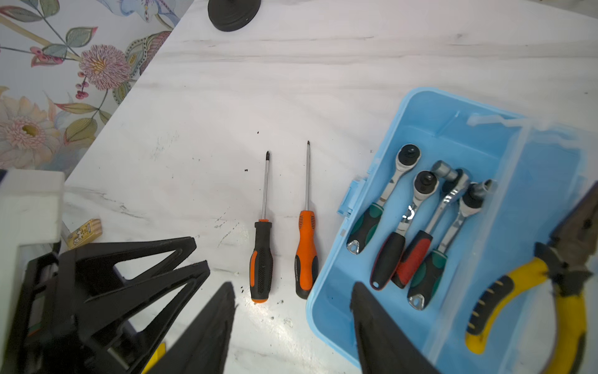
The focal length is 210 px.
Question: would 33 cm of forward travel leave the gripper short of the orange-black screwdriver at column 260, row 262
[A] Yes
[B] No
Answer: B

Question: fingers to the orange screwdriver at column 306, row 257 how far
[A] 28.7 cm
[B] 17.5 cm
[C] 10.7 cm
[D] 6.5 cm
Answer: B

Question: sideways offset the orange-black screwdriver at column 260, row 262 vs gripper
[A] left 3.7 cm
[B] right 3.7 cm
Answer: A

